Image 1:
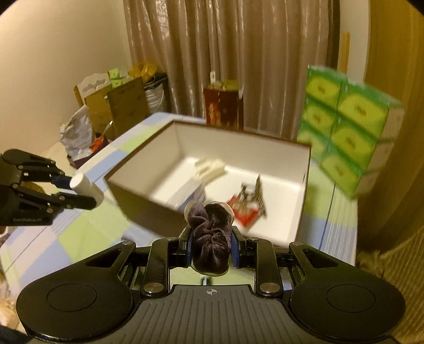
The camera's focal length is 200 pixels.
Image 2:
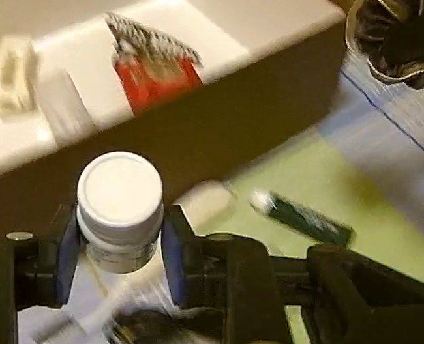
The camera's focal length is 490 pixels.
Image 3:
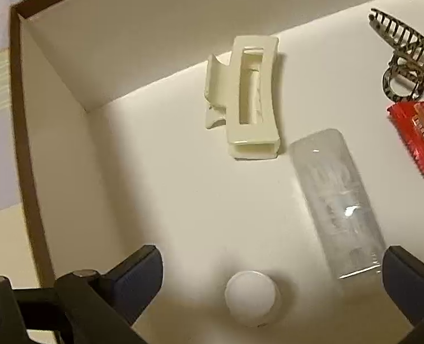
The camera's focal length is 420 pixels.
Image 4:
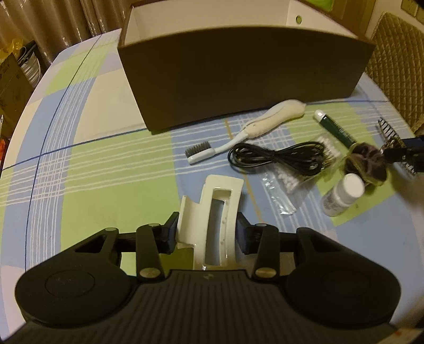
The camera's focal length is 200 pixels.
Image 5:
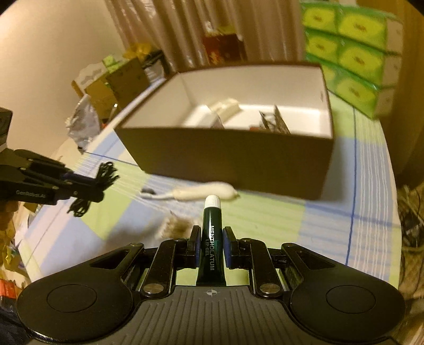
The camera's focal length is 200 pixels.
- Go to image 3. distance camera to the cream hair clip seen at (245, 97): 25 centimetres
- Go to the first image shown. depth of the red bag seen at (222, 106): 49 centimetres
